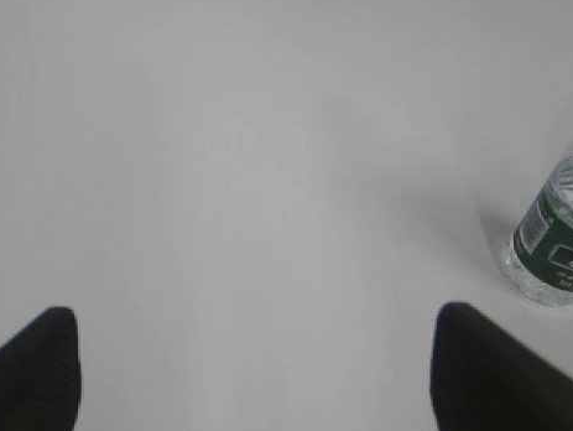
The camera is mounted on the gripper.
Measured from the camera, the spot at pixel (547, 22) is 62.9 centimeters away.
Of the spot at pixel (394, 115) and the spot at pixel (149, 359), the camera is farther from the spot at pixel (394, 115).
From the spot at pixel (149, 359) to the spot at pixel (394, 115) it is 29.3 centimeters.
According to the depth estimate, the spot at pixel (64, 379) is 10.9 centimeters from the camera.
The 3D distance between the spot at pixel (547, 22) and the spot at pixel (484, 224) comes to 28.6 centimeters.
